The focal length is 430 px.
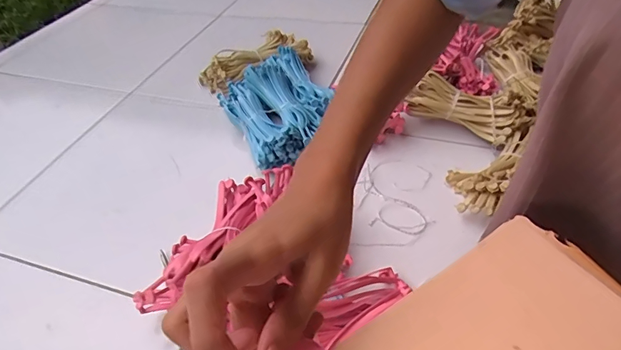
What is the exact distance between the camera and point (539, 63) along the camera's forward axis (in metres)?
0.764

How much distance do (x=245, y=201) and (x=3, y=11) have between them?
5.032 ft

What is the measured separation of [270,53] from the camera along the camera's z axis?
2.743 ft

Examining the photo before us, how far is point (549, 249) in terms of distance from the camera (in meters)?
0.242

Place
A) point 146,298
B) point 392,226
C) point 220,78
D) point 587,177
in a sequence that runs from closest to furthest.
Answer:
1. point 587,177
2. point 146,298
3. point 392,226
4. point 220,78

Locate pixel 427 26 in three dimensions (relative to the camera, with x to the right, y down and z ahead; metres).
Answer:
(0.083, -0.106, 0.305)

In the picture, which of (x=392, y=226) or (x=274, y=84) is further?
(x=274, y=84)

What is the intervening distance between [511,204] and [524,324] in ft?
0.301

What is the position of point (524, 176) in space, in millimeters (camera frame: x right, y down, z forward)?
(135, 1, 271)

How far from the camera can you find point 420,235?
56.6cm

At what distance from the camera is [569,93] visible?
9.22 inches

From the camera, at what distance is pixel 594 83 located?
22.6cm

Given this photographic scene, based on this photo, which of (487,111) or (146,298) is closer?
(146,298)

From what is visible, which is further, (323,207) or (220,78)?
(220,78)

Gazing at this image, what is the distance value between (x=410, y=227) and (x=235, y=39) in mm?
771

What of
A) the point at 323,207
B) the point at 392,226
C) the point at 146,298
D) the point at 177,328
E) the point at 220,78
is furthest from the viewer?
the point at 220,78

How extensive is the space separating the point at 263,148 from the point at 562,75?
1.461ft

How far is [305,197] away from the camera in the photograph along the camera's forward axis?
0.781 feet

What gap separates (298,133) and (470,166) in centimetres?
26.4

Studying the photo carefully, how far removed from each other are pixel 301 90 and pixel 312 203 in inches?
20.89

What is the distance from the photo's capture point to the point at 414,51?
0.302 m

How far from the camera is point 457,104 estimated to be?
66.4cm

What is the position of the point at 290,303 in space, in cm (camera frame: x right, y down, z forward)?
(-1.0, 6.4, 21.3)
